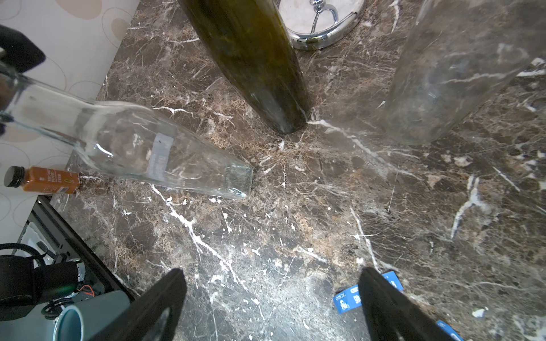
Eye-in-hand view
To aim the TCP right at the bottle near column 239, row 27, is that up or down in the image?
up
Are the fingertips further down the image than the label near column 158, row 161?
yes
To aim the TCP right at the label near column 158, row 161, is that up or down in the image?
up
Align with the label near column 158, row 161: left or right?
left
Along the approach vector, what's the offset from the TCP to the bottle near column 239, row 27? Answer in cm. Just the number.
10.7
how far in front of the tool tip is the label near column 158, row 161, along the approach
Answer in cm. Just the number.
8.6
